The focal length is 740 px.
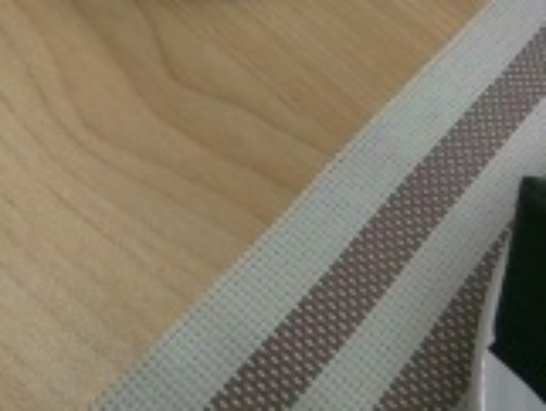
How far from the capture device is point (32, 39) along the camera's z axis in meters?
0.16

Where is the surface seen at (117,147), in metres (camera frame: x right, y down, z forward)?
(-0.034, -0.012, 0.155)

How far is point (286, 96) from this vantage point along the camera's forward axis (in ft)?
0.57

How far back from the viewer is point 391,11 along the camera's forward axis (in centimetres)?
19.8

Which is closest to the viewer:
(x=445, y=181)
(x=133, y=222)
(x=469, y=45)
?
(x=133, y=222)

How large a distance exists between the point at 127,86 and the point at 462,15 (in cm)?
9.5

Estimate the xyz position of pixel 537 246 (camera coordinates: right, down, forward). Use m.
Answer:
(0.030, 0.005, 0.095)

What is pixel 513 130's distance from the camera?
0.19 metres

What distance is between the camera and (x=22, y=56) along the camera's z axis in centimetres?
15.9

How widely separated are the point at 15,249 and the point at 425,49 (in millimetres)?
115

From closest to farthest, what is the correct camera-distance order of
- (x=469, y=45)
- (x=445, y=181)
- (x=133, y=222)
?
(x=133, y=222) → (x=445, y=181) → (x=469, y=45)

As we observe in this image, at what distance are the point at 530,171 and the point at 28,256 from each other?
0.12 metres

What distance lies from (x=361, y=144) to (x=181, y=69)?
0.04 metres

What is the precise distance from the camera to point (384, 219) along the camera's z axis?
0.17 metres

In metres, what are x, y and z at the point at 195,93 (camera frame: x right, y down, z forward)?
(-0.018, -0.026, 0.168)

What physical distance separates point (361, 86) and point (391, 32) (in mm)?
21

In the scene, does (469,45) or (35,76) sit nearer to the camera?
(35,76)

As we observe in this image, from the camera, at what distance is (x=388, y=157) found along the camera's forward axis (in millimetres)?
175

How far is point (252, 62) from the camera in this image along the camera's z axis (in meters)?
0.18

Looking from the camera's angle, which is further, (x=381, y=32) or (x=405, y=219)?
(x=381, y=32)

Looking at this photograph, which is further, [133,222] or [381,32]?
[381,32]

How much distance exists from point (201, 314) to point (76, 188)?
3.6 centimetres

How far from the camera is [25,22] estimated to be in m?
0.16
